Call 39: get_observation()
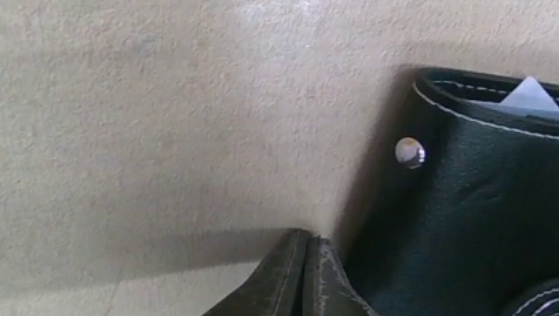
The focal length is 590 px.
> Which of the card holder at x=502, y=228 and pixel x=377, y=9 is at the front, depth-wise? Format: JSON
{"estimate": "pixel x=377, y=9"}
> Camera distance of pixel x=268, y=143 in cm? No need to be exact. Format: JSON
{"estimate_cm": 13}
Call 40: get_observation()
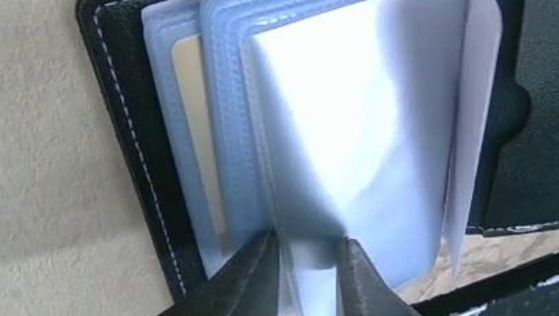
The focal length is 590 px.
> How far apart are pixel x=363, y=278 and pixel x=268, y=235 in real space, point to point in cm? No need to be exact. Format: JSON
{"estimate_cm": 4}
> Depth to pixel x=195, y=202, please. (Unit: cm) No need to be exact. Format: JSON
{"estimate_cm": 14}
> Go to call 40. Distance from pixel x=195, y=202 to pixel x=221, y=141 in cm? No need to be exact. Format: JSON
{"estimate_cm": 2}
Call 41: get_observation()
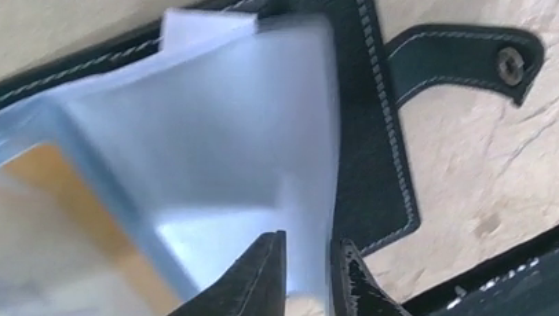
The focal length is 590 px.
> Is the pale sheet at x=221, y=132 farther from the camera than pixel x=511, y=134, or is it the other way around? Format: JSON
{"estimate": "pixel x=511, y=134"}
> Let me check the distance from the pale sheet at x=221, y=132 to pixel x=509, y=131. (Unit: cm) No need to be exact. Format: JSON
{"estimate_cm": 12}
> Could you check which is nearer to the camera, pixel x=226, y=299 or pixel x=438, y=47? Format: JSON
{"estimate": "pixel x=226, y=299"}
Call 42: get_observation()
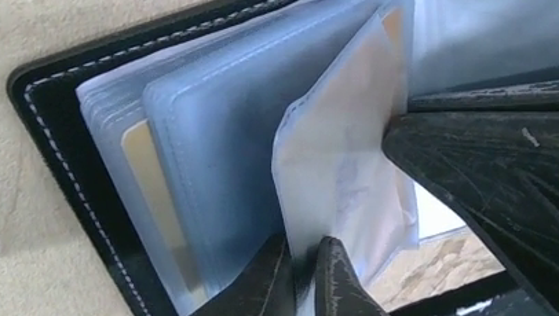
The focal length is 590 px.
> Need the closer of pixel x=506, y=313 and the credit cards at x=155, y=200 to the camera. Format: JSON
{"estimate": "credit cards at x=155, y=200"}
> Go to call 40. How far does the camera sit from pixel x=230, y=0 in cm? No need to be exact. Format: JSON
{"estimate_cm": 12}
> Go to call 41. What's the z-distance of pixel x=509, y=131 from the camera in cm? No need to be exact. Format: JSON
{"estimate_cm": 21}
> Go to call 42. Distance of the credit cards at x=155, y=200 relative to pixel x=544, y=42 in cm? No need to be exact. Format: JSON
{"estimate_cm": 10}
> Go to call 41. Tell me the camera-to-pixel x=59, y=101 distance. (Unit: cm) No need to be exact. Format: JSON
{"estimate_cm": 13}
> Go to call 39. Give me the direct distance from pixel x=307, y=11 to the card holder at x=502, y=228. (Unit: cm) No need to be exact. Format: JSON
{"estimate_cm": 7}
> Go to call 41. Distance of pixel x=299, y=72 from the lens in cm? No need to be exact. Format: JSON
{"estimate_cm": 14}
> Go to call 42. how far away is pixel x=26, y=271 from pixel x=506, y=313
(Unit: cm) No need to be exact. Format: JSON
{"estimate_cm": 20}
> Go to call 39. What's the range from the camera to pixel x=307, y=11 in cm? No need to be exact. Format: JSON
{"estimate_cm": 11}
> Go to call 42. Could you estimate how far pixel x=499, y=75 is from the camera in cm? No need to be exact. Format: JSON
{"estimate_cm": 15}
